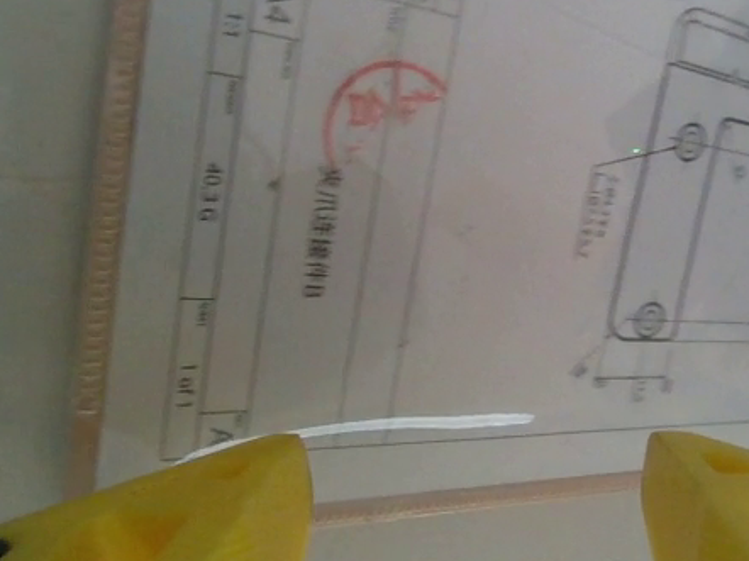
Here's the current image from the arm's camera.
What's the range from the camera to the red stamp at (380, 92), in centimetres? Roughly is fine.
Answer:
11cm
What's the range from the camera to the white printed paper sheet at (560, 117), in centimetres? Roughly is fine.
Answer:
13cm
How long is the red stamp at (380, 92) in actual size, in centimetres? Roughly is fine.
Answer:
2cm
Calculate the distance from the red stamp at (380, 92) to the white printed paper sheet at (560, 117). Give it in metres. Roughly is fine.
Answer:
0.04m
